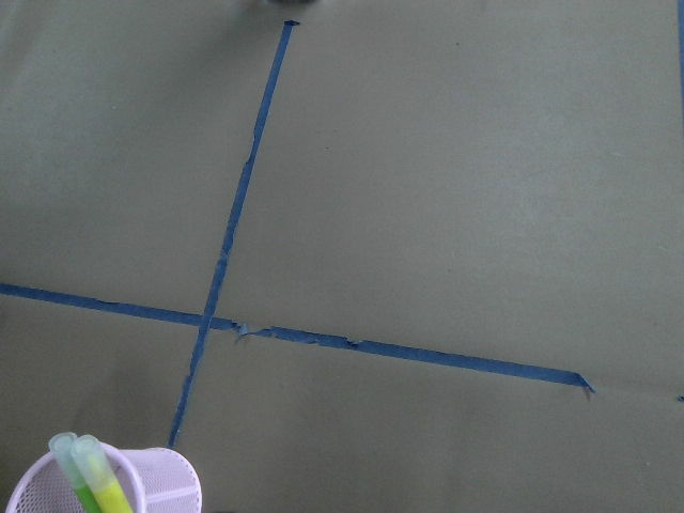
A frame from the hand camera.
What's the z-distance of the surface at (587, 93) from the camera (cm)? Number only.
46.8
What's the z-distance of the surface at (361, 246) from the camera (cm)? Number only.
44.1
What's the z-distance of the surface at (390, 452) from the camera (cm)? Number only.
37.5
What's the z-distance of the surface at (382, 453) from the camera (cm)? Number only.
37.6
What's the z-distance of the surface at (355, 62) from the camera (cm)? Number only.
51.7
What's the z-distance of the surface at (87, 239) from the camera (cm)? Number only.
48.1
